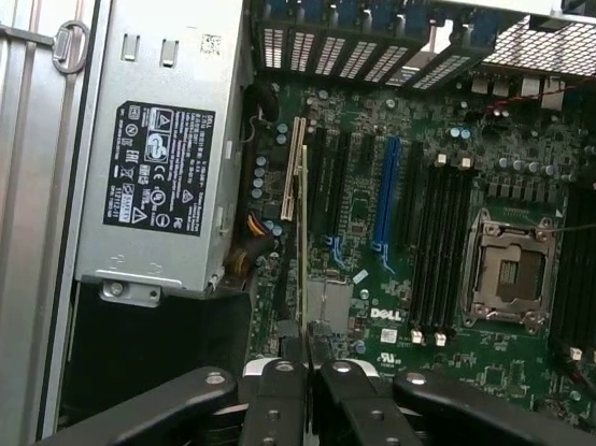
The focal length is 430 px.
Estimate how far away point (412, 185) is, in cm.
35.9
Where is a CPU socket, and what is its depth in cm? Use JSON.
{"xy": [509, 263], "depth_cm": 36.5}
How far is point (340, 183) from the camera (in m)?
0.359
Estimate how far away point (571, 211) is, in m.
0.366
